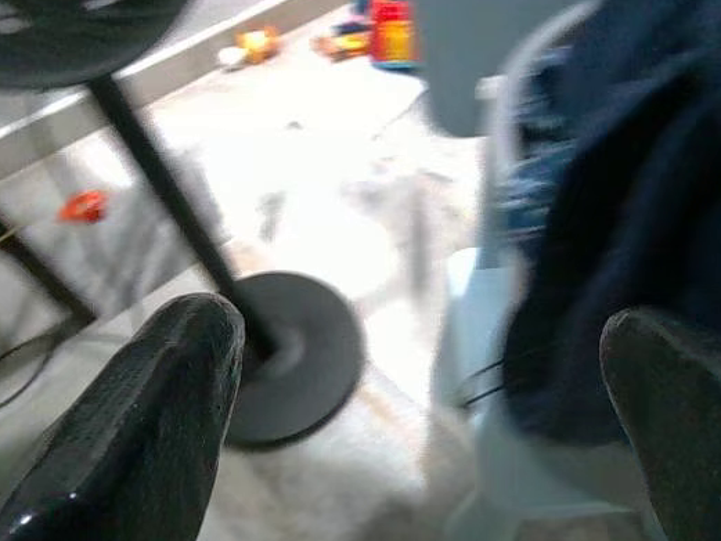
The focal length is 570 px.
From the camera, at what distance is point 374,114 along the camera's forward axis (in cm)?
118.9

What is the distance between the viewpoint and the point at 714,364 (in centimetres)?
7.0

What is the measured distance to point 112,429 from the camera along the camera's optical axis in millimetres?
62

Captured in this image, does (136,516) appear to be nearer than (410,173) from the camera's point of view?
Yes

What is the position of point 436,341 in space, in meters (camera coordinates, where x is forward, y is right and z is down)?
(0.877, 0.121, 0.111)

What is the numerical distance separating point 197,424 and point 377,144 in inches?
43.04

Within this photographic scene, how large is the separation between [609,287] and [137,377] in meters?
0.135

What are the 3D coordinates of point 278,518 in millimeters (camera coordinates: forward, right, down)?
(753, -109, 334)

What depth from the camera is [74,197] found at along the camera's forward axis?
113.2cm

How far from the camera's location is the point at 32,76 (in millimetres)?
349

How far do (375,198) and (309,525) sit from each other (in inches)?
22.63

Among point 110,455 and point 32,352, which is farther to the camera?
point 32,352

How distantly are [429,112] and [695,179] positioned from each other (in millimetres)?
328

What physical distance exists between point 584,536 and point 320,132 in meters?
0.868

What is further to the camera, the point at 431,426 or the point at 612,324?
the point at 431,426

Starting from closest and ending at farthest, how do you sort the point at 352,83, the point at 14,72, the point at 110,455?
the point at 110,455 → the point at 14,72 → the point at 352,83

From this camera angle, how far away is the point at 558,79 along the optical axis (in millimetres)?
265

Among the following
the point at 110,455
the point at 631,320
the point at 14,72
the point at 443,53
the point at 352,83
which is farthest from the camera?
the point at 352,83

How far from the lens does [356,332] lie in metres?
0.879

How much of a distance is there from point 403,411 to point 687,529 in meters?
0.765

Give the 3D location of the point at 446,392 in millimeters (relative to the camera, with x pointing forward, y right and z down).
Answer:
(824, 128, 181)

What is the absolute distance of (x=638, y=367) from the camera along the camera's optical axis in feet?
0.287

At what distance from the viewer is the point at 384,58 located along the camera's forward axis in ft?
4.043
